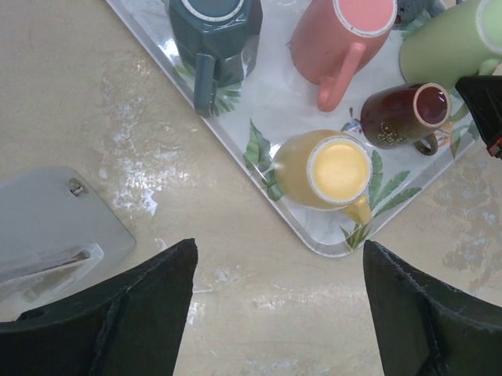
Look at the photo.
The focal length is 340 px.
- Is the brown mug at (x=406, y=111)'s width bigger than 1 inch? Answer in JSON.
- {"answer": true}
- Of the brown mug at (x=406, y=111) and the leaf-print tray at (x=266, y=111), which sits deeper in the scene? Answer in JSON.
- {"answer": "leaf-print tray"}
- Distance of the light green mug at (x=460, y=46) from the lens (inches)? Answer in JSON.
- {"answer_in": 12.5}
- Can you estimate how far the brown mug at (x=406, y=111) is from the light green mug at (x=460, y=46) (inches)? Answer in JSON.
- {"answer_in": 3.2}
